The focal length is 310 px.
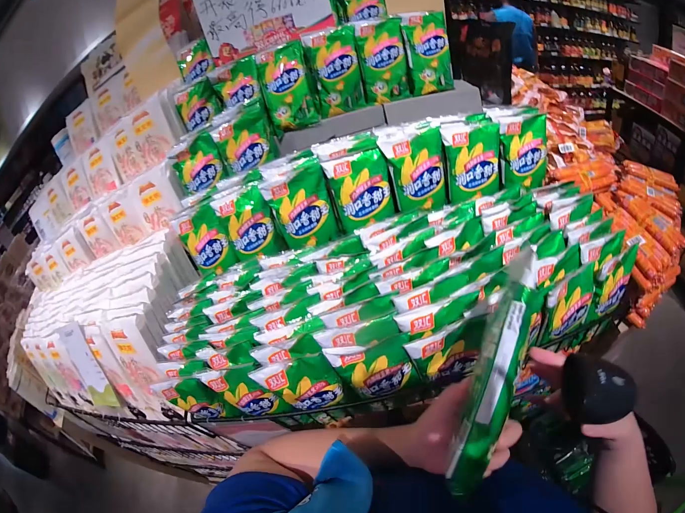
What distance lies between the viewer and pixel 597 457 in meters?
0.197

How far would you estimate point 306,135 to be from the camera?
2.079 feet

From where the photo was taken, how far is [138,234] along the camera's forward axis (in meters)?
0.603

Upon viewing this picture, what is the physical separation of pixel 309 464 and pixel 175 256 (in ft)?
1.526

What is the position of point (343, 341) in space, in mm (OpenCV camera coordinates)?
(-1, 107, 379)

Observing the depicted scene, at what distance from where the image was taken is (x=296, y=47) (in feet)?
1.759

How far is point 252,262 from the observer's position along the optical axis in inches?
20.46

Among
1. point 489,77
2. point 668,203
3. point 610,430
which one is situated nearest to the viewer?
point 610,430

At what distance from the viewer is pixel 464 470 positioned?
0.557 ft

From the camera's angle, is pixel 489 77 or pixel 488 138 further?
pixel 489 77

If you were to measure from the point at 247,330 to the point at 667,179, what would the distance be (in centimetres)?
91.5

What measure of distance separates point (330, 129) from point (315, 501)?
656 millimetres

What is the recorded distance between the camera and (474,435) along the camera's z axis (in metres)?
0.174

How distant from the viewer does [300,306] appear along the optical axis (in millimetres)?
429

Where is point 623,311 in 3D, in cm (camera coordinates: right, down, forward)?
(48.8, 10.2, 36.5)

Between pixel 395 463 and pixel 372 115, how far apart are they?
0.634 m

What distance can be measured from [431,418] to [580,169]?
581 millimetres

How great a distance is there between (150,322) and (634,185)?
3.176 feet

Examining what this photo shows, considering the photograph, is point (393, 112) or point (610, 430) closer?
point (610, 430)

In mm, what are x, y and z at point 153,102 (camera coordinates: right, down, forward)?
(-417, -316, 501)

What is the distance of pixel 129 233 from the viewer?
1.968ft

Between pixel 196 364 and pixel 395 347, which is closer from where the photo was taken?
pixel 395 347

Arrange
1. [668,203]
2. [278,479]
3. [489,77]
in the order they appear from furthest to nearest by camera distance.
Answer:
[489,77]
[668,203]
[278,479]
